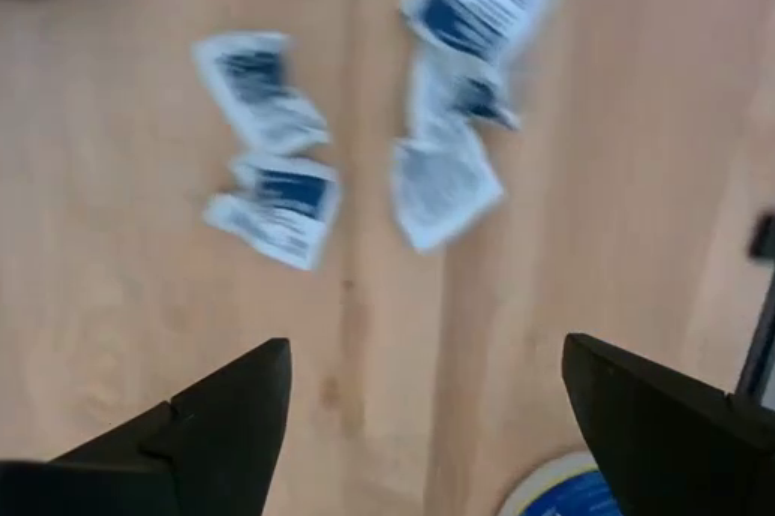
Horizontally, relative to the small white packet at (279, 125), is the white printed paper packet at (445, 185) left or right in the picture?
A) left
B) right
B
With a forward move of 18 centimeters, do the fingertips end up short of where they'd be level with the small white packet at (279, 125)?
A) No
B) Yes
A
